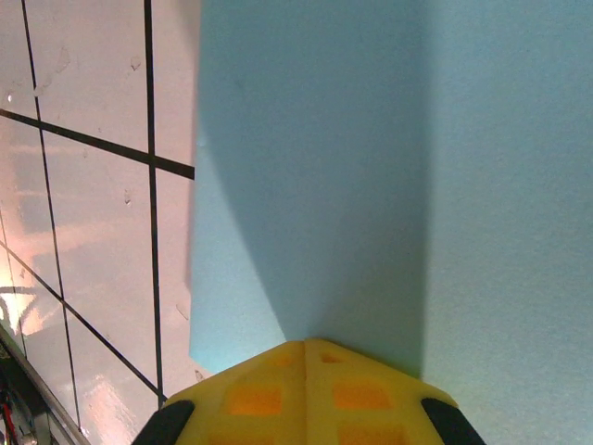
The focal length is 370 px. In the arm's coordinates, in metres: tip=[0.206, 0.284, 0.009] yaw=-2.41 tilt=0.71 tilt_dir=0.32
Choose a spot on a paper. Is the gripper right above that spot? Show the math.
Paper: pixel (316, 184)
Going straight down, the gripper lands at: (310, 357)
Offset right in the picture ≈ 0.004 m
Offset up in the picture ≈ 0.045 m
Picture right, in the arm's axes = (cos(yaw), sin(yaw)) = (cos(-2.41), sin(-2.41)) = (-0.744, -0.668)
Picture up, in the arm's axes = (-sin(yaw), cos(yaw)) = (0.668, -0.744)
Move = offset right × picture right + offset up × picture up = 0.004 × (-0.744, -0.668) + 0.045 × (0.668, -0.744) = (0.027, -0.036) m
Goal = tip + move = (0.206, 0.284) + (0.027, -0.036) = (0.233, 0.248) m
Length of the move = √(0.027² + (-0.036)²) = 0.045 m
Lined up (within 0.02 m)? 0.045 ≥ 0.02, so no
